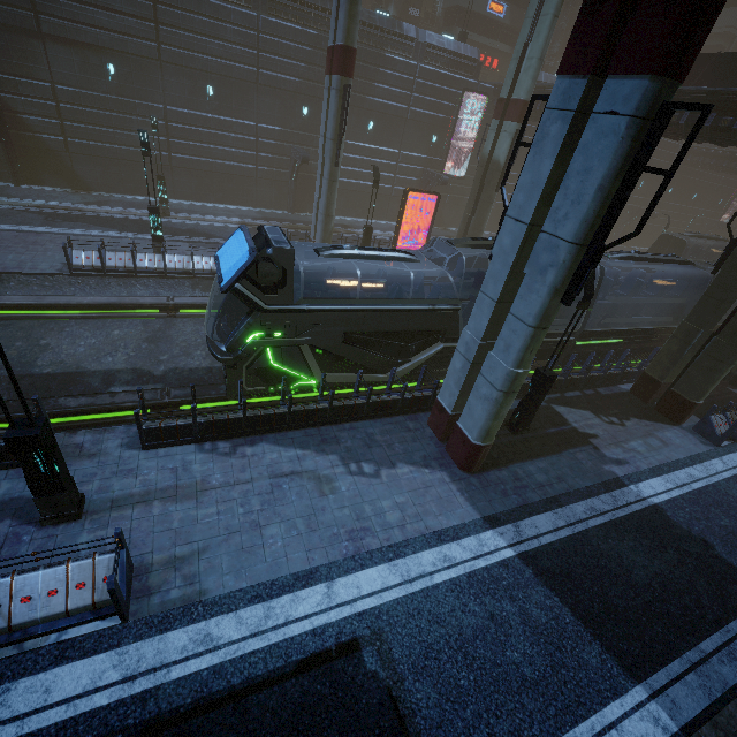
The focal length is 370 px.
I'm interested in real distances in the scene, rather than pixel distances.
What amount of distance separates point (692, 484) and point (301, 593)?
12900mm

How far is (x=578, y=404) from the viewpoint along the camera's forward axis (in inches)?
582

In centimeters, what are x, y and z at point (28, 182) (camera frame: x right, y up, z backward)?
(-2271, 1241, -2459)

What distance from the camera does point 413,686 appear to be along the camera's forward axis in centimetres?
635

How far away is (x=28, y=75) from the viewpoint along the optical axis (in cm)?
2189

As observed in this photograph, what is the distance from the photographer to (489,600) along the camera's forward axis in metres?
7.79

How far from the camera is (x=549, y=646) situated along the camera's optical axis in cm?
727

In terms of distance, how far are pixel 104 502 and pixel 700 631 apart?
13.3 meters

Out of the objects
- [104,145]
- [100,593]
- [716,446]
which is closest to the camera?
[100,593]

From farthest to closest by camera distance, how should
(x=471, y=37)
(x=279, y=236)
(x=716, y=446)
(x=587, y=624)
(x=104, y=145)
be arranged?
1. (x=471, y=37)
2. (x=104, y=145)
3. (x=716, y=446)
4. (x=279, y=236)
5. (x=587, y=624)

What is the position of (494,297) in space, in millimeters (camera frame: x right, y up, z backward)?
(3050, 1713, -8914)

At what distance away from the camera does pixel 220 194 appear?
29078mm

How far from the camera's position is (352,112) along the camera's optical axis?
29.2 meters

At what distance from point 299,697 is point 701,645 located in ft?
27.7

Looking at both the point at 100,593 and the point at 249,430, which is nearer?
the point at 100,593

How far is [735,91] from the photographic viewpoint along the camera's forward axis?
1800cm

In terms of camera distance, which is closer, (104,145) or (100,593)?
(100,593)

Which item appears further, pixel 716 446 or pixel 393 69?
pixel 393 69

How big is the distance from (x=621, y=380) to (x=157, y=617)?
18.7m

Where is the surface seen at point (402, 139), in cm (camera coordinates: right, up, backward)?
(293, 1969, -3173)

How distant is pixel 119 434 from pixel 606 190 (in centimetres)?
1202

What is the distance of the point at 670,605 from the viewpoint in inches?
333

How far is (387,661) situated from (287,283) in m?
8.52
